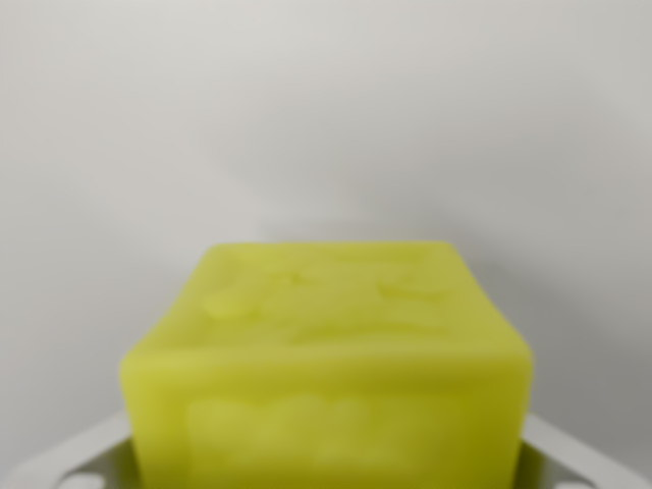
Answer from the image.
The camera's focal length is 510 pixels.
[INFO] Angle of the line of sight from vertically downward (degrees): 16 deg
